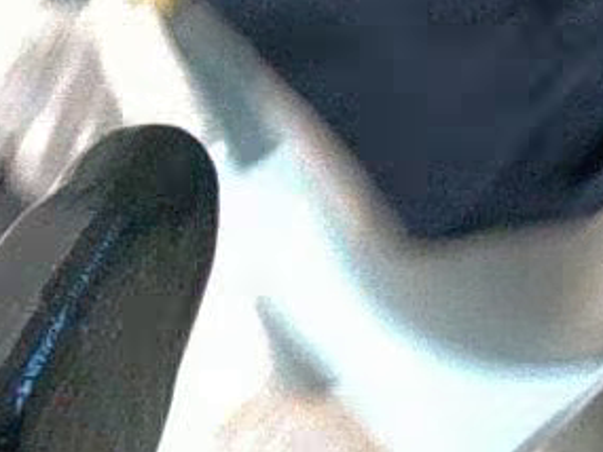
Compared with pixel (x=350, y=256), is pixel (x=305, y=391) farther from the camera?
yes
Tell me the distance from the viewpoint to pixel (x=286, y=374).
about 810 mm
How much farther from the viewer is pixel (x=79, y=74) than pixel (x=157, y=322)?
about 964 mm
